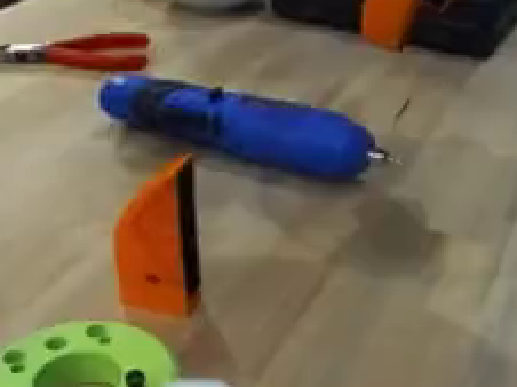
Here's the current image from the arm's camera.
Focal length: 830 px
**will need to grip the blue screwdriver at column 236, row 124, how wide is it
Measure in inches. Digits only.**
1.8

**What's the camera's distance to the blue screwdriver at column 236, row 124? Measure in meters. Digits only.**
0.571

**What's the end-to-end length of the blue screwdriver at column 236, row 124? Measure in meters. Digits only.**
0.215

